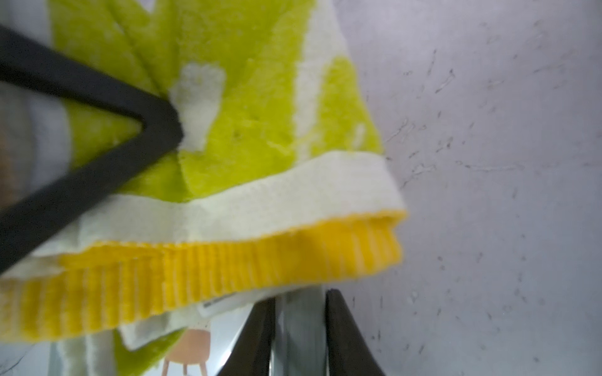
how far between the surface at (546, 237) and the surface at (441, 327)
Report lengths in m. 0.054 meters
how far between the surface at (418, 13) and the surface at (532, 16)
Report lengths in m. 0.046 meters
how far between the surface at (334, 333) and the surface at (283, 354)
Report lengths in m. 0.028 meters
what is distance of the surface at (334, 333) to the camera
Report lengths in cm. 7.2 centimeters
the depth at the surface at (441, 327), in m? 0.091 meters
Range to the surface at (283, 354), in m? 0.085 meters
